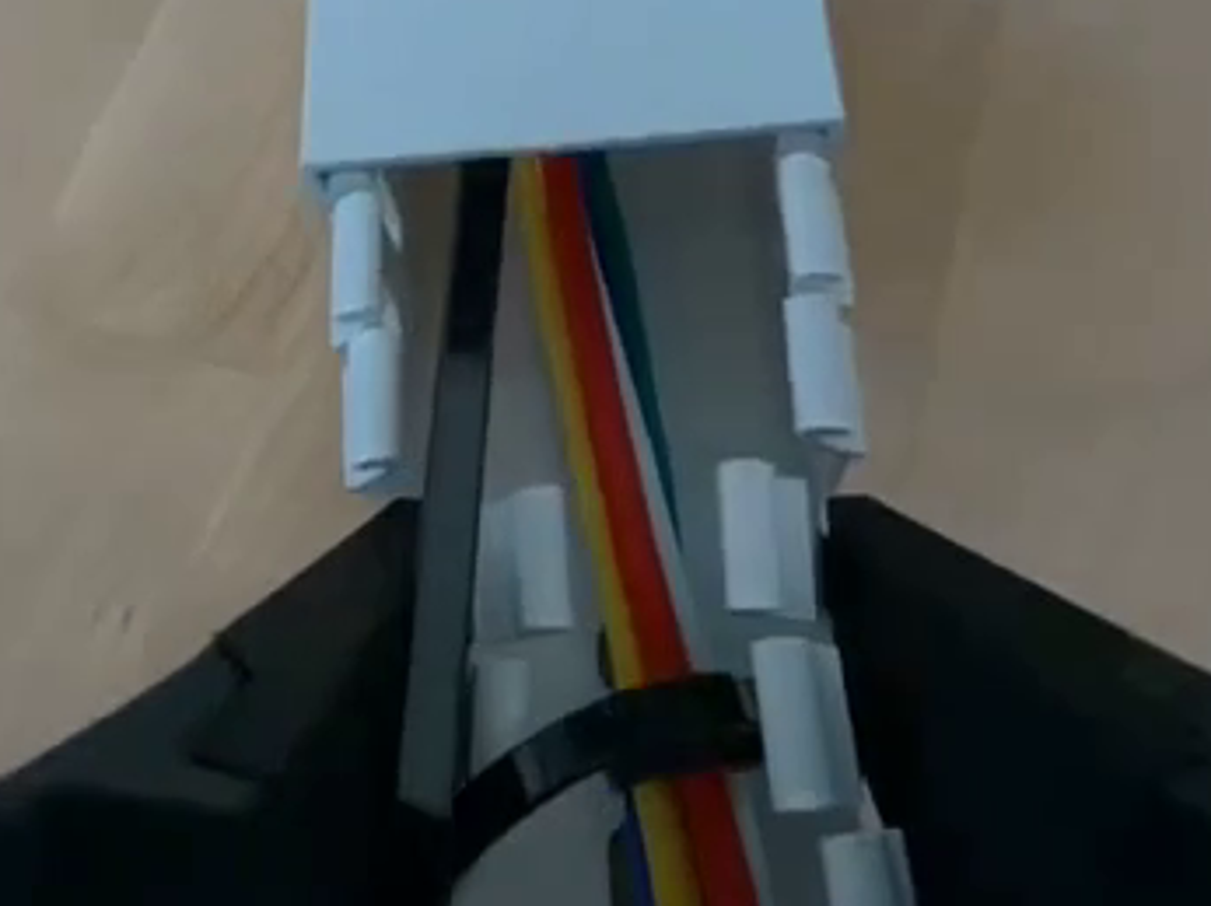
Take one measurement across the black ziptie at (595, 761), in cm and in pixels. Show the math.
Actual size: about 2.5 cm
Endpoints: (454, 817), (750, 701)
Size in pixels = sqrt((750 - 454)^2 + (817 - 701)^2) = 318 px
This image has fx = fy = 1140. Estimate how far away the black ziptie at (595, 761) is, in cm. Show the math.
Distance from the camera = focal length * actual size / size in pixels = 1140 * 2.5 / 318 = 9.0 cm
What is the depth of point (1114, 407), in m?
0.14
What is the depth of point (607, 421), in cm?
9.7
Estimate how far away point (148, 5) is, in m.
0.18
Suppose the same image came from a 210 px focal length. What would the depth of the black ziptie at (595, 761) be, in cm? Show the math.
Distance from the camera = focal length * actual size / size in pixels = 210 * 2.5 / 318 = 1.7 cm
